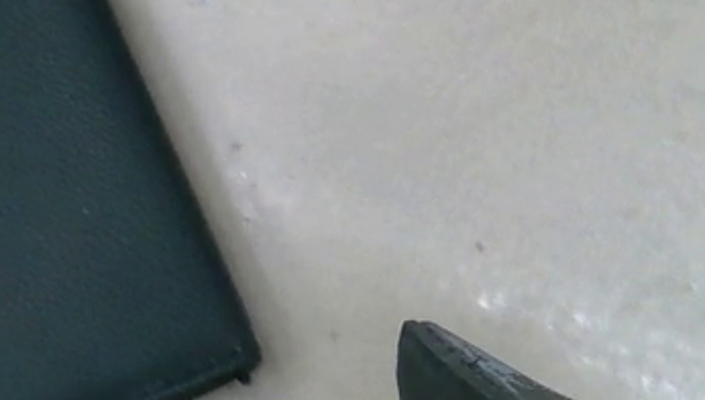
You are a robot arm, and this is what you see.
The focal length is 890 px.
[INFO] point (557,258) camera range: 8.8 inches.
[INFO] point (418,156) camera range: 9.1 inches.
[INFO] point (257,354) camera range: 8.2 inches.
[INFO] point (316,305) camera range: 9.0 inches.
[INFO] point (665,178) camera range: 8.8 inches.
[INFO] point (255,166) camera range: 9.3 inches.
